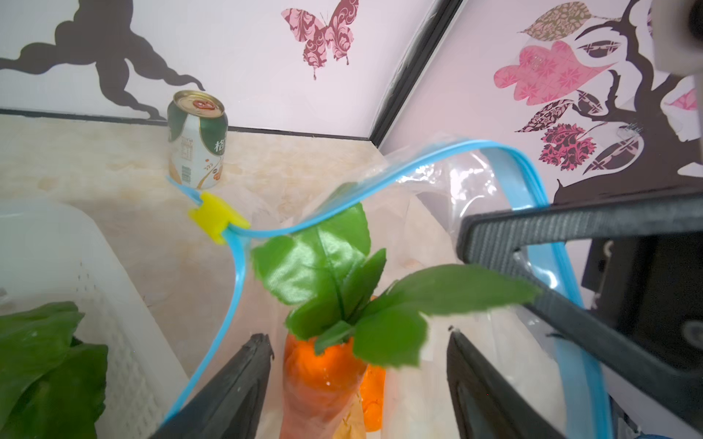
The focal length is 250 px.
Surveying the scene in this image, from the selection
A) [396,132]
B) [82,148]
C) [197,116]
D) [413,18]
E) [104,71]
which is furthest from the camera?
[396,132]

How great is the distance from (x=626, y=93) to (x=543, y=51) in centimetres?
15.7

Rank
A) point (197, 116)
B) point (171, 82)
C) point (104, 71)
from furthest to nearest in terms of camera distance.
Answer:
point (171, 82) → point (104, 71) → point (197, 116)

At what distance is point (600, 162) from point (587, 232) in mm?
529

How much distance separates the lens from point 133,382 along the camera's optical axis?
15.5 centimetres

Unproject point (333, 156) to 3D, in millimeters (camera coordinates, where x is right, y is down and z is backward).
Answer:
(-52, -117, -590)

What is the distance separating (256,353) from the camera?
0.273 ft

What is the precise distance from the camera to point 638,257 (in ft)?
0.276

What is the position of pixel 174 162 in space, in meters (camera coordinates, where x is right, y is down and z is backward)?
(-0.237, -0.057, -0.322)

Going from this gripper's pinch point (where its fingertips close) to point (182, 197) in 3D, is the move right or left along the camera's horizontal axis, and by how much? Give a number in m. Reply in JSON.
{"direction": "left", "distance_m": 0.239}

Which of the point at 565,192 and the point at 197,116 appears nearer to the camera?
the point at 197,116

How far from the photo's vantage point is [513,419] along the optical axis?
5.8 cm

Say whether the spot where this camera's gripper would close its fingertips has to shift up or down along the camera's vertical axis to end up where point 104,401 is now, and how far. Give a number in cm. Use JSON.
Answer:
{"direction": "down", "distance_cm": 8.3}

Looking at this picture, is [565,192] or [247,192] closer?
[247,192]

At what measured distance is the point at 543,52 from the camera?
1.587 ft

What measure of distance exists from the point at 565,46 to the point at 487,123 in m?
0.173

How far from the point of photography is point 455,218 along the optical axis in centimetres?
9.1

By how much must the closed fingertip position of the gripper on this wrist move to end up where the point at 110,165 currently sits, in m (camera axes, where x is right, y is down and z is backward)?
(-0.321, -0.104, -0.228)

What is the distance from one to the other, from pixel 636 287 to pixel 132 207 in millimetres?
430

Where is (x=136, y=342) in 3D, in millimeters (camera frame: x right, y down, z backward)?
(-133, 76, -149)

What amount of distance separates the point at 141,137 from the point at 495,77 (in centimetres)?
68.5

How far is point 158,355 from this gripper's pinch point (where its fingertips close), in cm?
13.5

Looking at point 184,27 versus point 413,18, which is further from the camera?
point 413,18

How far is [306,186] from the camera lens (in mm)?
476

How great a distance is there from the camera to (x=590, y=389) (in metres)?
0.083

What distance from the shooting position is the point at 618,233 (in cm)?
7.4

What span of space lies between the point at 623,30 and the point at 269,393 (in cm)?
68.8
